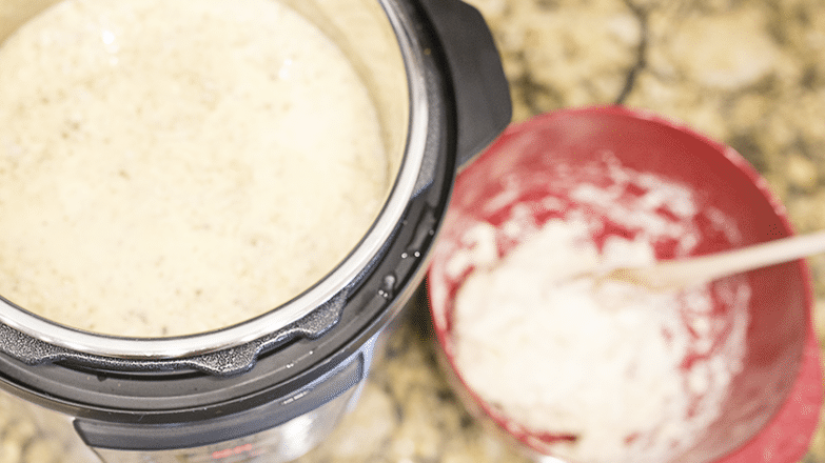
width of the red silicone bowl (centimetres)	20.7
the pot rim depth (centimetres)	36.6
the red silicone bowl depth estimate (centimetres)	55.1
